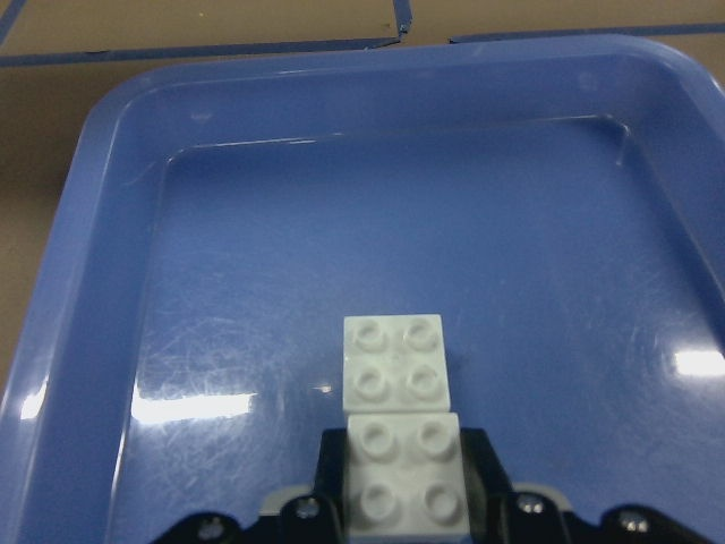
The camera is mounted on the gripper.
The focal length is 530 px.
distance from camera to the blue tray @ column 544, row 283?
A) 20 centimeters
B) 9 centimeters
A
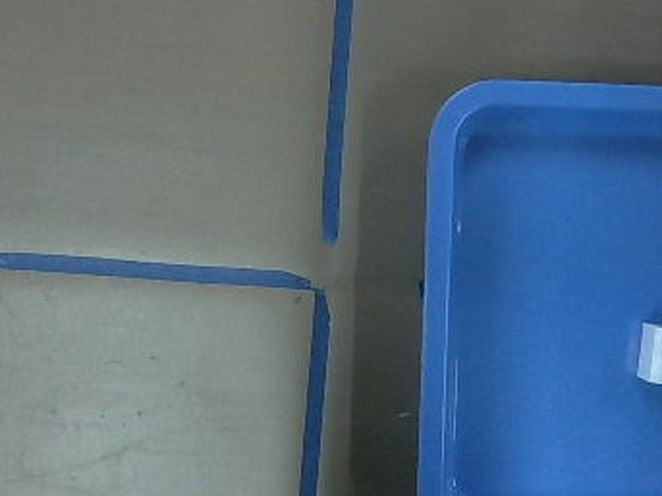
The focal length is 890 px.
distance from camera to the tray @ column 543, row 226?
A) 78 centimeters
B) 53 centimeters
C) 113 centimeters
B
